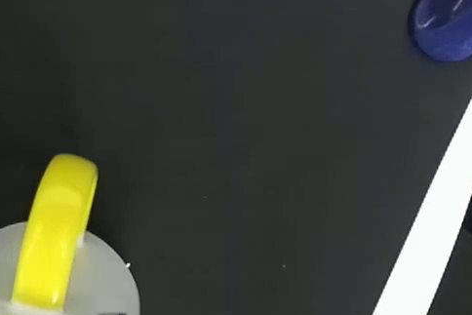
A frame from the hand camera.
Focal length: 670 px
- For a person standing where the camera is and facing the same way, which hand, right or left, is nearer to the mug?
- left
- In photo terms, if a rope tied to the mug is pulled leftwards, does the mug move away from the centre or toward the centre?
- away from the centre
